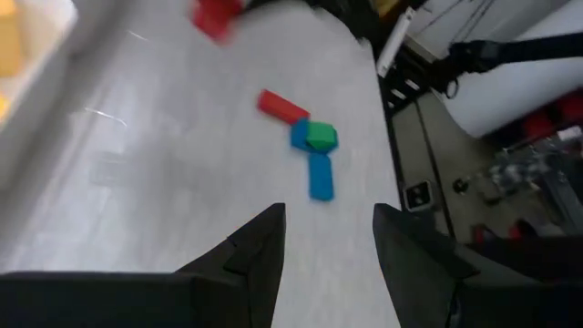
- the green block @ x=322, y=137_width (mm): 39
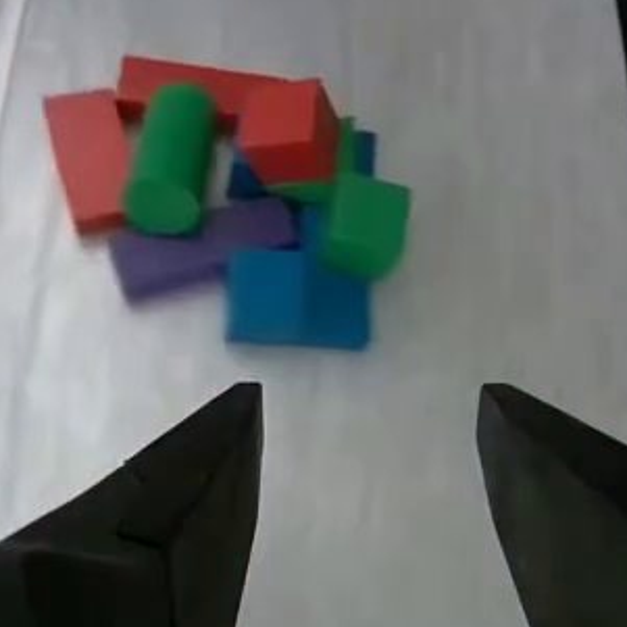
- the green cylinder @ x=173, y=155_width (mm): 29
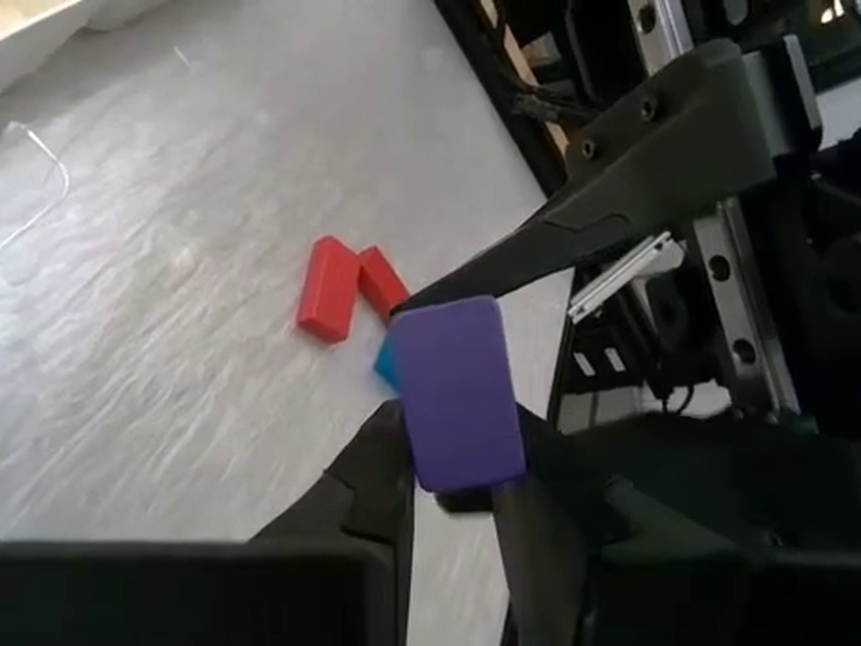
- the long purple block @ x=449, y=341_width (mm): 15
